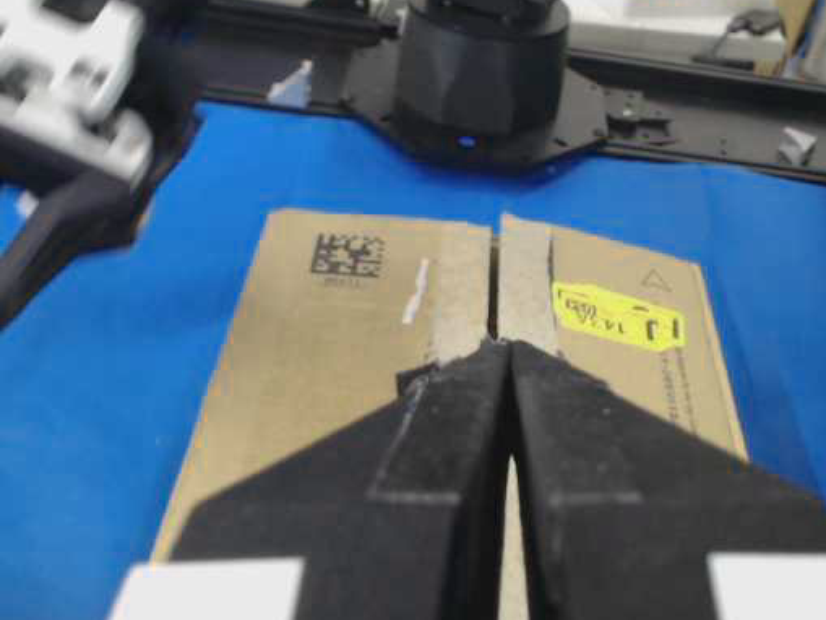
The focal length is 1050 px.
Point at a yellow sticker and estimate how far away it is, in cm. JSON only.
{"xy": [617, 315], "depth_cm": 46.3}
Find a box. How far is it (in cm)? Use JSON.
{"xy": [310, 383], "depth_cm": 40.3}
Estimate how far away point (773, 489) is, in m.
0.102
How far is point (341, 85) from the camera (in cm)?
83.5
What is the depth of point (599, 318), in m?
0.458
